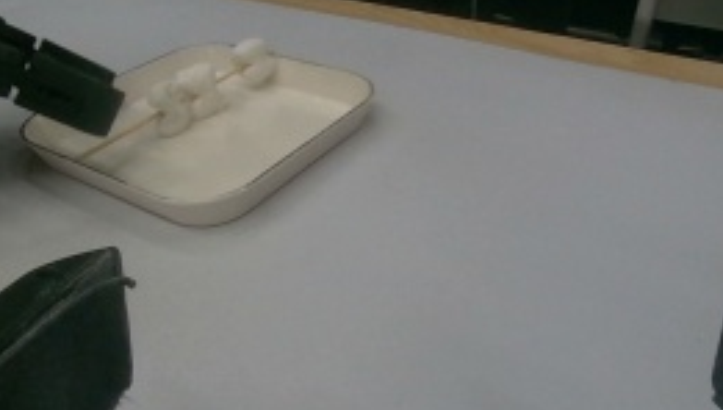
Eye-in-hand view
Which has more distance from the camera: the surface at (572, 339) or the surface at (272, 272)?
the surface at (272, 272)
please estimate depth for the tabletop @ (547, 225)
263 mm
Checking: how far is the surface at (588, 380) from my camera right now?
194 mm
